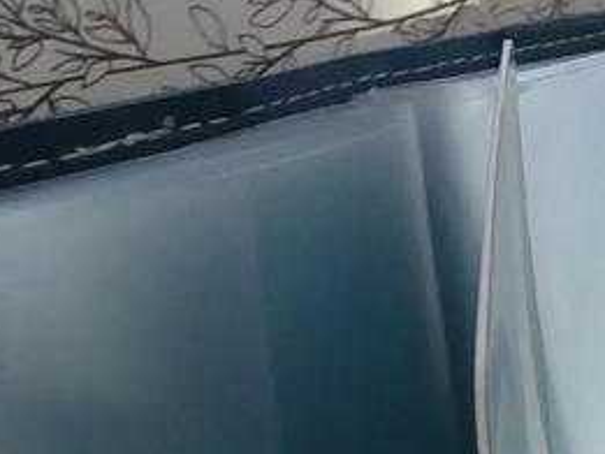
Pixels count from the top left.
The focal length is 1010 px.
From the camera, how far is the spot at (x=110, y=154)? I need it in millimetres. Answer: Approximately 99 millimetres.
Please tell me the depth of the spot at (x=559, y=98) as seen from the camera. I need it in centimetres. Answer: Approximately 12.5 centimetres.
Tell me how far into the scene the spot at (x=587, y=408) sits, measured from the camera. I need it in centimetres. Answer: Approximately 13.2 centimetres.
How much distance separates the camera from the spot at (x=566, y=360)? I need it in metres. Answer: Approximately 0.129 metres.
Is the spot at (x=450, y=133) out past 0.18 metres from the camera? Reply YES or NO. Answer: NO.
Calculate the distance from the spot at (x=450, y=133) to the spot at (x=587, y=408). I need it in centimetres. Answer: Approximately 4.6 centimetres.
